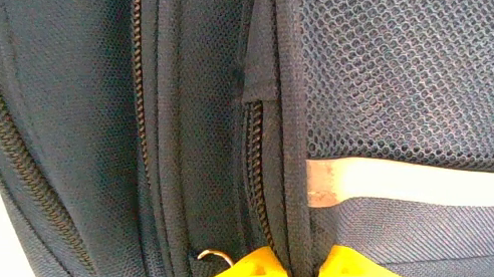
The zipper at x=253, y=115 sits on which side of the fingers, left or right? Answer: Should be left.
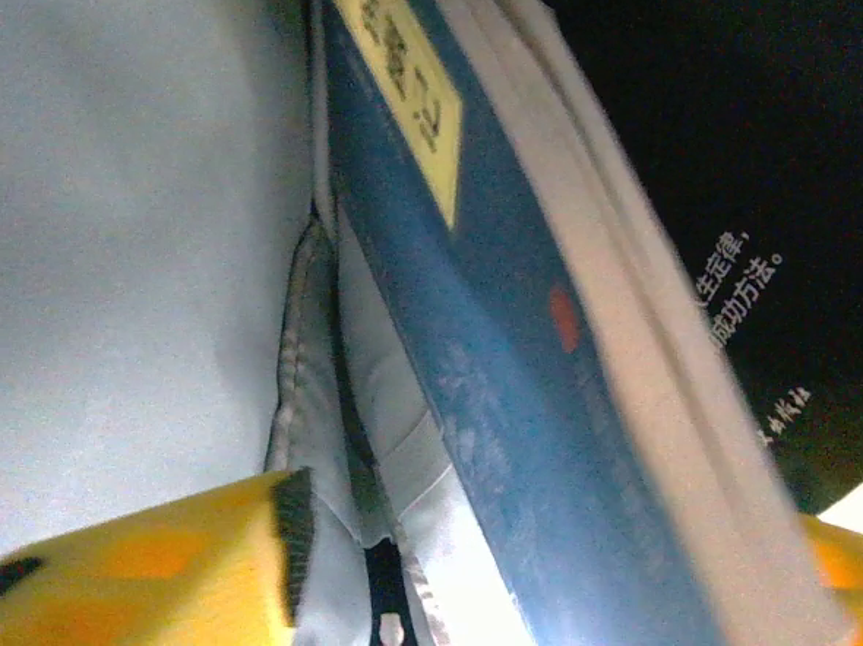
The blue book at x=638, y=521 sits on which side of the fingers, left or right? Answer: Should be right.
